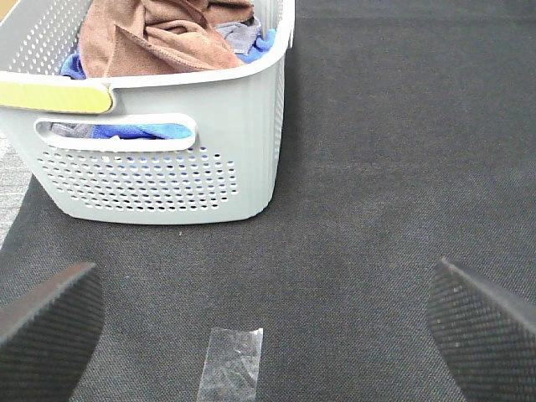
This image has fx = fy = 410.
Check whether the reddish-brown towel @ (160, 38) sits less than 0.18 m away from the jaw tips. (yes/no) no
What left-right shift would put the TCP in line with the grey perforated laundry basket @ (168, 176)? 8.0 cm to the left
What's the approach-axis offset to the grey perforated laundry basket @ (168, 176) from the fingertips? 23.0 cm
